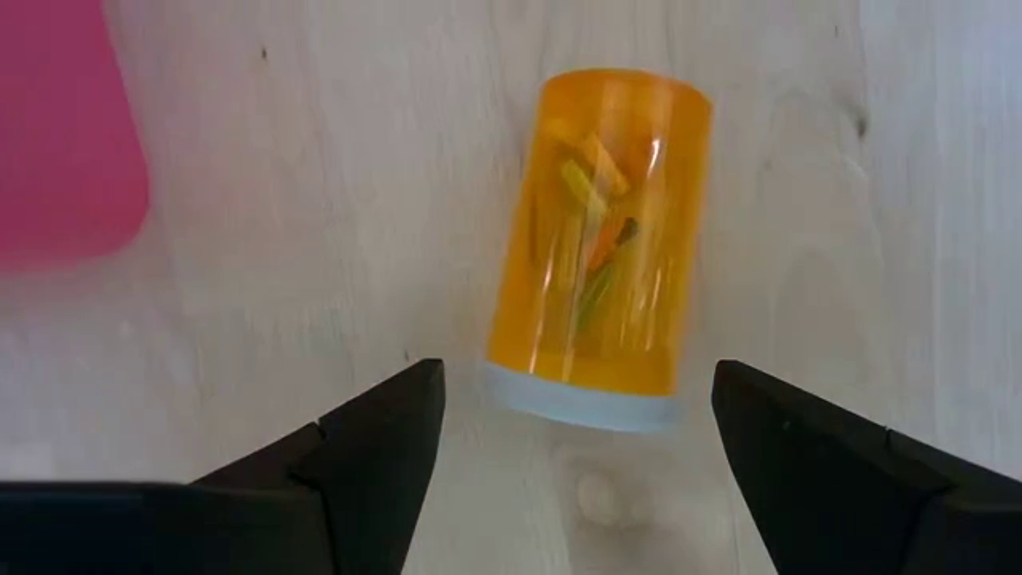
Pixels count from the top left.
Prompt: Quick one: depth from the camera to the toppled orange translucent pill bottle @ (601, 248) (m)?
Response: 0.109 m

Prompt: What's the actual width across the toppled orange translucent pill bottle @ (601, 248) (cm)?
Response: 4.2 cm

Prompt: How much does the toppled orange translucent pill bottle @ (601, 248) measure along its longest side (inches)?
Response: 3.0 in

